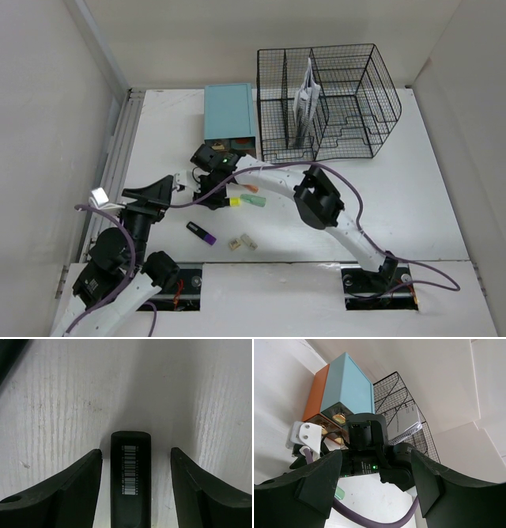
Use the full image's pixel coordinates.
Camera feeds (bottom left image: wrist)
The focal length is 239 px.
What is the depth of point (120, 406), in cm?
14.2
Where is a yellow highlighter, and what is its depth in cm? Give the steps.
Location: (130, 499)
Edge pixels: (110, 498), (151, 498)
Apparent span = 151 - 110 = 41 px
Actual span ~ 2.5 cm
Distance from the camera = focal length * actual span / apparent span = 239 * 2.5 / 41 = 14.6 cm
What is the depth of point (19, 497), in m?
0.08
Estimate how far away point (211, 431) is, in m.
0.14
